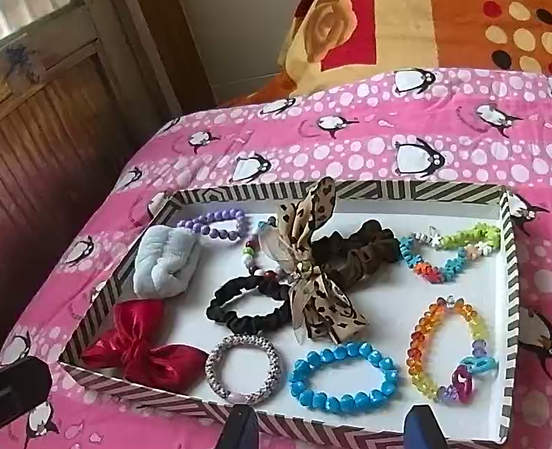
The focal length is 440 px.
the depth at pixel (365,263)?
About 321 millimetres.
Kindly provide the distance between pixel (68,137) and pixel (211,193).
It comes to 381 millimetres.
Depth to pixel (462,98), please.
The camera is 473 millimetres from pixel (462,98).
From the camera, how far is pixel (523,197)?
Somewhere near 359 millimetres.
